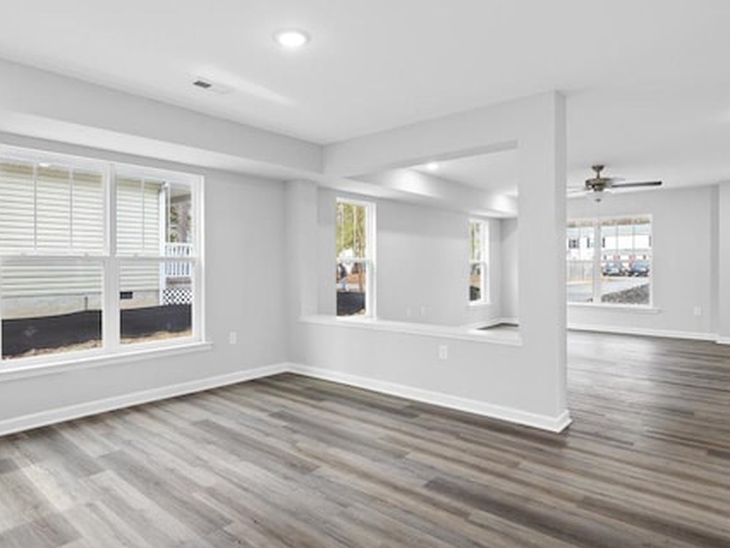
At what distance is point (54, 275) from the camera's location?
12.5ft

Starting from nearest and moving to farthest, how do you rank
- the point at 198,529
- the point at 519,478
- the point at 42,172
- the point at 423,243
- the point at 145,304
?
the point at 198,529
the point at 519,478
the point at 42,172
the point at 145,304
the point at 423,243

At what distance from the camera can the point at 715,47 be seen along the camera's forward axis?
123 inches

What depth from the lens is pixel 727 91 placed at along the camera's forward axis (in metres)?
3.96

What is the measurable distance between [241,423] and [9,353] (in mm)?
1888

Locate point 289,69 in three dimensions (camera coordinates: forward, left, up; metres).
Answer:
(3.26, 0.52, 1.38)

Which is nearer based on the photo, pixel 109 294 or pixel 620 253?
pixel 109 294

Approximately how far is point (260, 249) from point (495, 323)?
638 cm

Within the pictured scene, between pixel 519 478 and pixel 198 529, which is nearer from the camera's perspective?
pixel 198 529

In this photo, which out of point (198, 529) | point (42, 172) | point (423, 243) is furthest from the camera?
point (423, 243)

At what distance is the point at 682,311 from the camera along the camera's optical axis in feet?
28.5

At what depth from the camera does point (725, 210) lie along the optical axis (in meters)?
8.04

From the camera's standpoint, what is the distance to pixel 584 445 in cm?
355

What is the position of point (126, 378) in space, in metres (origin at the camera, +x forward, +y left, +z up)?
(4.18, 2.14, -0.93)

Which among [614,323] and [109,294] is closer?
[109,294]

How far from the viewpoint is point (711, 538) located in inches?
95.2

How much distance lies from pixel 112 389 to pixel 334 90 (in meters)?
3.12

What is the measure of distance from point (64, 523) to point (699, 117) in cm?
568

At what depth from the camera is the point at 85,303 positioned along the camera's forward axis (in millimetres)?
4048

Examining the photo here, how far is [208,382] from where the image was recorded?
484cm

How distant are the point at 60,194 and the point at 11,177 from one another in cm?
38

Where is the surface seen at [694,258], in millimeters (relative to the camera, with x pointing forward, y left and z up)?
(8614, -5414, 259)

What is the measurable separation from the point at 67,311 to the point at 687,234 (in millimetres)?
9230
